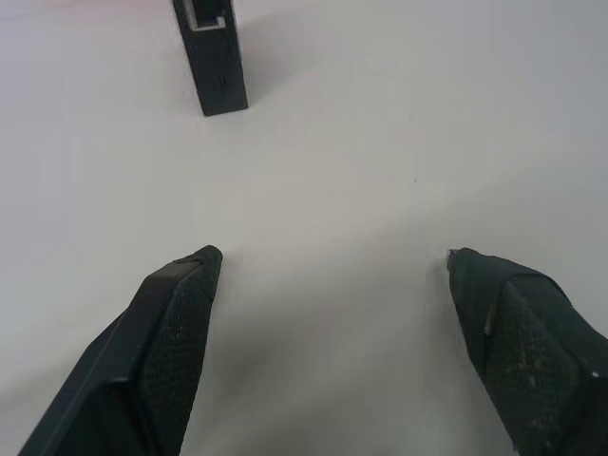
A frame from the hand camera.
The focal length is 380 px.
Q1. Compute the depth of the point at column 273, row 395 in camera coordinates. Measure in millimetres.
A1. 86 millimetres.

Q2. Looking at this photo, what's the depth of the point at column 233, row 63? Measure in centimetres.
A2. 13.1 centimetres.

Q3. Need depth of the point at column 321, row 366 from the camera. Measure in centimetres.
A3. 9.1 centimetres.

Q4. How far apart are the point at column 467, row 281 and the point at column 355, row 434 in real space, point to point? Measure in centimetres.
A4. 4.3 centimetres.

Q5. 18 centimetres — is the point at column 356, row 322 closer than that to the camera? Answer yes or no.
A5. Yes.

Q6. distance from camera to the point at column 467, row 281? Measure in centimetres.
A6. 8.6 centimetres.

